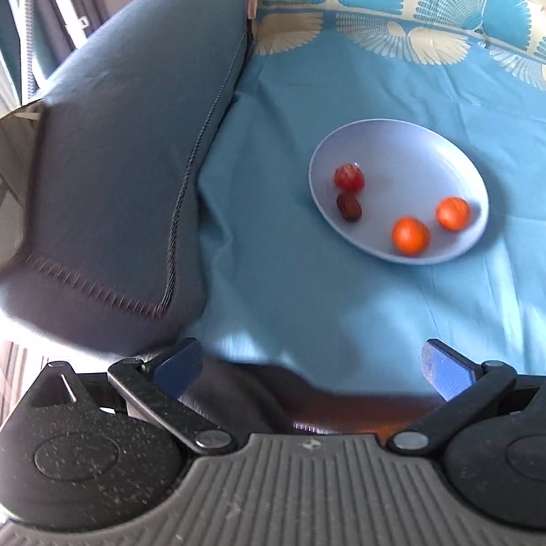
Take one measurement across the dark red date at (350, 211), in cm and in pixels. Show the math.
Actual size ≈ 3.2 cm
Edge pixels: (343, 193), (355, 222)
Size in pixels = √((355 − 343)² + (222 − 193)²) = 31 px
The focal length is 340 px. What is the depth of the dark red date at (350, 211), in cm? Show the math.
Distance from the camera = focal length × actual size / size in pixels = 340 × 3.2 / 31 = 35.1 cm
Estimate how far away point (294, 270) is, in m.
0.310
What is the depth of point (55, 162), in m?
0.181
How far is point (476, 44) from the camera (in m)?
0.526
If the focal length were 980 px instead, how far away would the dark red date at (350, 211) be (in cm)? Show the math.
Distance from the camera = focal length × actual size / size in pixels = 980 × 3.2 / 31 = 101.2 cm
